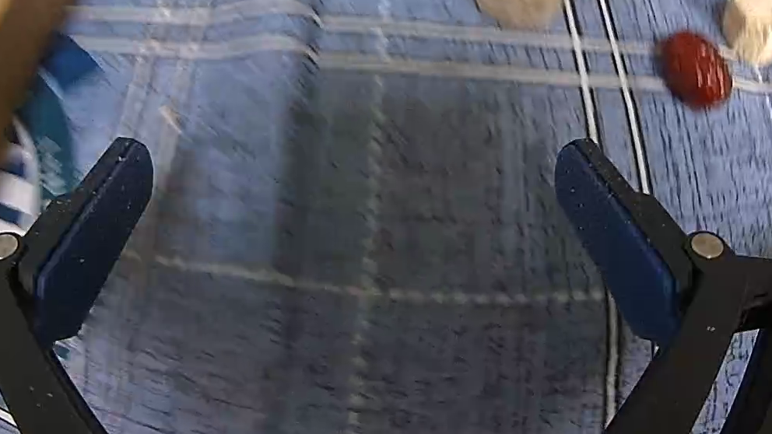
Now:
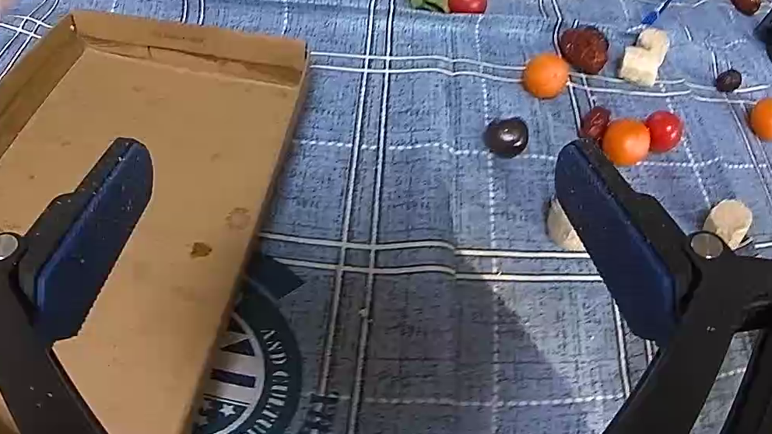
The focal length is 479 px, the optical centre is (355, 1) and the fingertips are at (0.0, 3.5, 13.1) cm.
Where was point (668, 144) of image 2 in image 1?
out of view
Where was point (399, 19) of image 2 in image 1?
out of view
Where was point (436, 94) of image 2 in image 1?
out of view
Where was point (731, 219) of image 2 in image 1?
[765, 9]
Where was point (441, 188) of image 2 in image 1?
out of view
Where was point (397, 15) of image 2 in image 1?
out of view
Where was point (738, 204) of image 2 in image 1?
out of view
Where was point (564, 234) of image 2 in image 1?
[503, 1]
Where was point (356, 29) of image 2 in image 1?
out of view
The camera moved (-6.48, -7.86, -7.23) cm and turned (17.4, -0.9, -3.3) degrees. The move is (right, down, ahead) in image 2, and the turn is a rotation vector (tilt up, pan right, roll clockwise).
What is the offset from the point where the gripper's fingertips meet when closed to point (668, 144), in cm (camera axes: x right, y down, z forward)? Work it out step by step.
Match in image 1: out of view, so can't triangulate
Depth by eye ≈ 26.1 cm
Right of the camera ≈ 21.1 cm
Down from the camera ≈ 9.6 cm
From the fingertips = (right, down, depth) - fingertips = (21.1, 9.6, 26.1) - (0.0, 3.5, 13.1) = (21.1, 6.1, 13.0) cm
Between the fingers? no
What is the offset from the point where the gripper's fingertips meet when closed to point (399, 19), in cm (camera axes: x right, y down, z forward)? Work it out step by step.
Match in image 1: out of view, so can't triangulate
Depth by eye ≈ 38.9 cm
Right of the camera = (x - centre x) × depth / focal length = (399 - 355) × 38.9 / 479 = 3.6 cm
Down from the camera = (y - centre y) × depth / focal length = (19 - 1) × 38.9 / 479 = 1.5 cm
From the fingertips = (right, down, depth) - fingertips = (3.6, 1.5, 38.9) - (0.0, 3.5, 13.1) = (3.6, -2.0, 25.8) cm
Between the fingers? no
